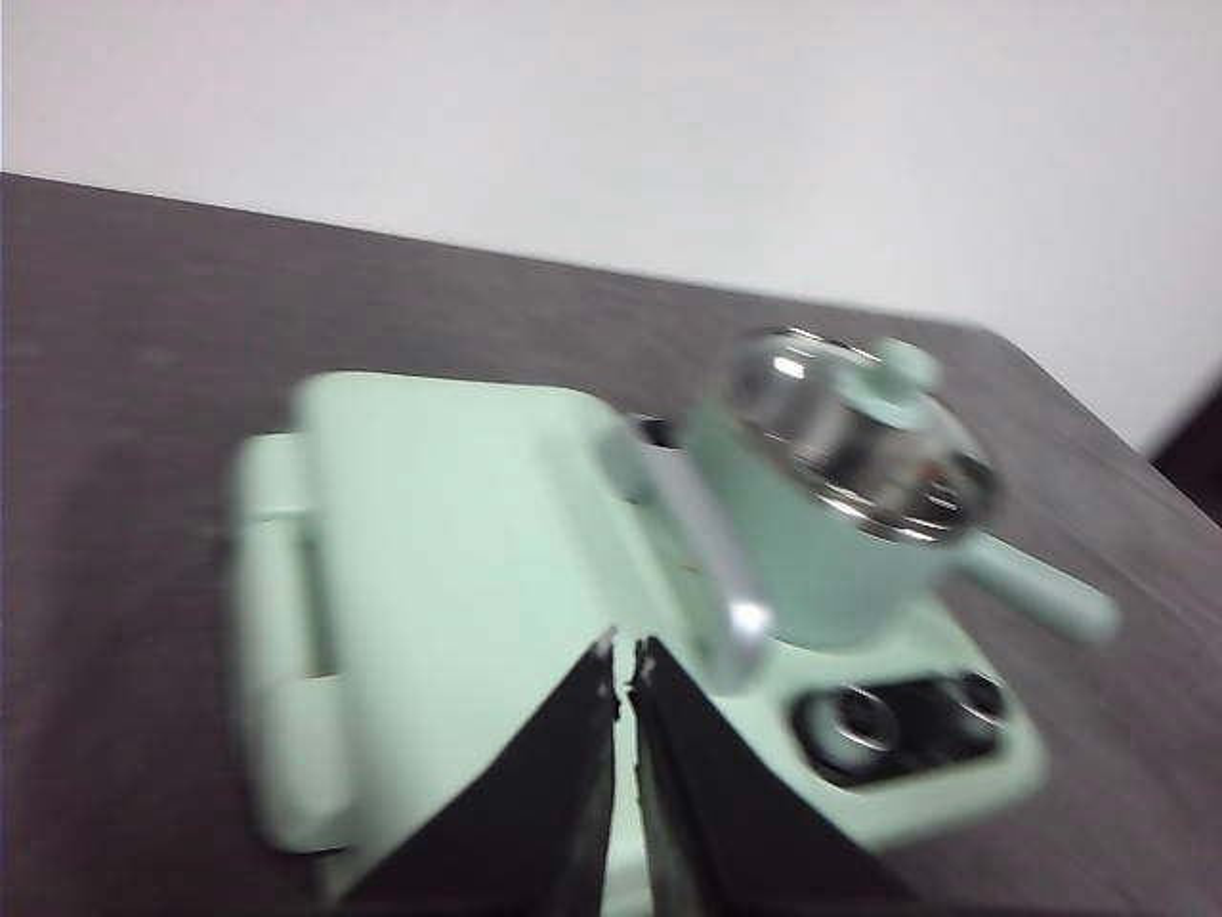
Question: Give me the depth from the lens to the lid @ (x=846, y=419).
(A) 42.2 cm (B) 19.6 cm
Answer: (A)

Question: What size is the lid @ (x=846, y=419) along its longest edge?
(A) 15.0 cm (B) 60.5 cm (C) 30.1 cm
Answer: (A)

